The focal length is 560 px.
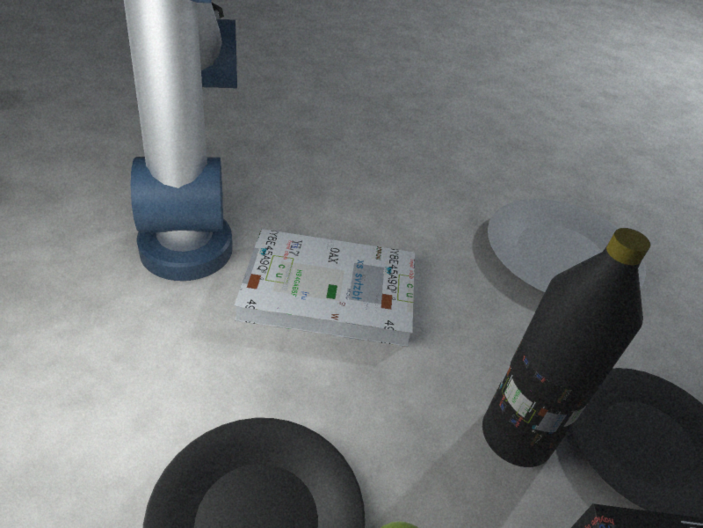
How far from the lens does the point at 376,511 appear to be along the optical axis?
1.960 ft

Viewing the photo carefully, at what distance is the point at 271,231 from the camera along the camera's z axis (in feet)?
2.826

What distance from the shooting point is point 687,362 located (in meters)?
0.801

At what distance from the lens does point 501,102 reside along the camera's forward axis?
134.0 centimetres

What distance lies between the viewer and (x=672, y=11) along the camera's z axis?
2.033 metres

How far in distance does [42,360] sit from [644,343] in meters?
0.811

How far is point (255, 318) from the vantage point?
2.493 ft

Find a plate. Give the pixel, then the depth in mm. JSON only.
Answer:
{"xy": [646, 441], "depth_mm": 693}

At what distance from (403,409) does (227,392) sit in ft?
0.708

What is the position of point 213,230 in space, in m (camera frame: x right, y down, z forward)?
(-0.192, -0.047, 0.784)

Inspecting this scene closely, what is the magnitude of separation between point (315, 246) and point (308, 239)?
0.061 ft

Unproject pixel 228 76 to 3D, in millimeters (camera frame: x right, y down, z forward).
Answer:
(-189, -289, 869)

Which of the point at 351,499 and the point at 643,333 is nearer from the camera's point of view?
the point at 351,499

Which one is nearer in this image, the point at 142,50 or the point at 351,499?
the point at 351,499

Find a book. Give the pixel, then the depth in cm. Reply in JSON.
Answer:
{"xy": [329, 288], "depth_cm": 78.8}

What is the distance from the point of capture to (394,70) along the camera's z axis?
4.607 ft

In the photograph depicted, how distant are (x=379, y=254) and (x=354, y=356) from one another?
0.580 feet

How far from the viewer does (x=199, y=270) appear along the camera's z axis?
799 millimetres

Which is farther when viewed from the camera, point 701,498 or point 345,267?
point 345,267

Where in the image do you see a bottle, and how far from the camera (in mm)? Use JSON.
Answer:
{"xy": [568, 351], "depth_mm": 520}
